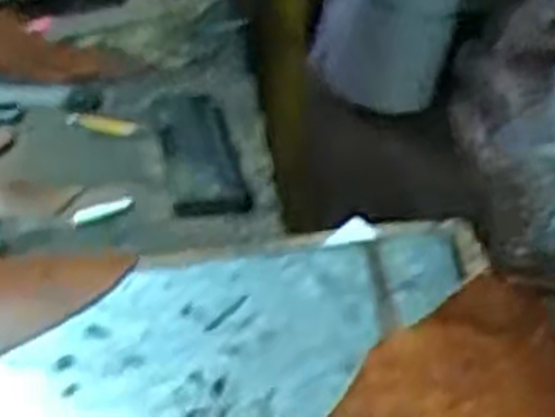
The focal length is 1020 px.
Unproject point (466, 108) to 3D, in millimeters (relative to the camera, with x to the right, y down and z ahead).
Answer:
(386, -202, 2090)

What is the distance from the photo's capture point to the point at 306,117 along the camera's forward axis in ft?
6.30

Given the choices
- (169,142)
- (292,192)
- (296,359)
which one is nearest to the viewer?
(296,359)

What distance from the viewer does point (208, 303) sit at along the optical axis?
59.6 cm

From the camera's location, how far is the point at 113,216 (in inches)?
27.77

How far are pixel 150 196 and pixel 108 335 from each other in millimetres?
162

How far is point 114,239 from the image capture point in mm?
694

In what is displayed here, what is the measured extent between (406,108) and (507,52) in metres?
0.40

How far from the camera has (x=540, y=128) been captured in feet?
6.21

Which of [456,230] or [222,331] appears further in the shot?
[456,230]

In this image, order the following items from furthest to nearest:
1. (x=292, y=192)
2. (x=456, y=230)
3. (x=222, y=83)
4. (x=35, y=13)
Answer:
(x=292, y=192), (x=35, y=13), (x=222, y=83), (x=456, y=230)

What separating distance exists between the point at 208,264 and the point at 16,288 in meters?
0.12

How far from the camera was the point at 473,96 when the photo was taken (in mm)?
2058

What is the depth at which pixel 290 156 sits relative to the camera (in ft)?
6.24

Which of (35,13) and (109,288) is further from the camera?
(35,13)

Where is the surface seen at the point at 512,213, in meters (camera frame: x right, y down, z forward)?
(0.416, 0.009, 1.807)

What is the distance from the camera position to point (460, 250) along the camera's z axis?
0.62m

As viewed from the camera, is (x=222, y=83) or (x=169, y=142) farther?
(x=222, y=83)

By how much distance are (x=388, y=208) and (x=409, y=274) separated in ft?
4.78

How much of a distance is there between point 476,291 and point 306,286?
99 millimetres

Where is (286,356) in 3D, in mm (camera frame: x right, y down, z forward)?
(5, 83, 563)

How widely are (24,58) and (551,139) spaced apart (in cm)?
115.2

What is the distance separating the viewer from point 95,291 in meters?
0.62
